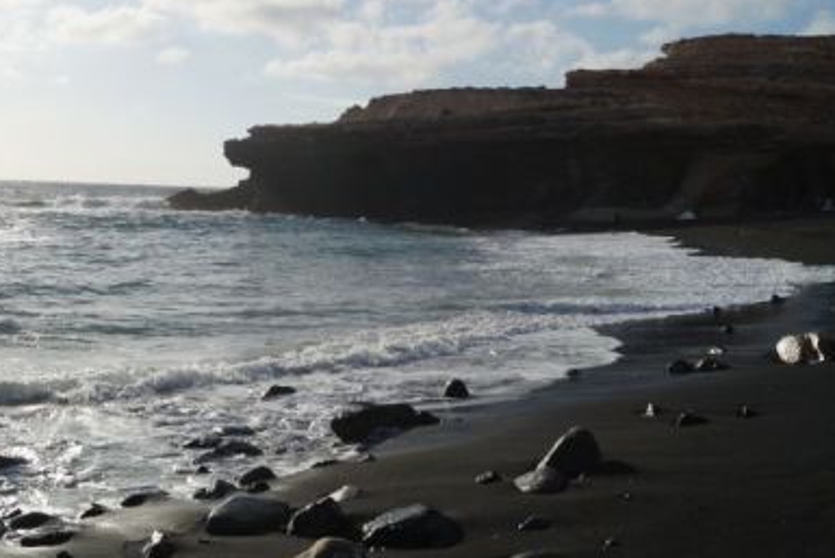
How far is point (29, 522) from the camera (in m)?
6.230
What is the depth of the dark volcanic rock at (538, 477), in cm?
612.5
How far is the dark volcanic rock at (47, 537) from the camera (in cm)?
584.8
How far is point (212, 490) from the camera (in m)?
6.791
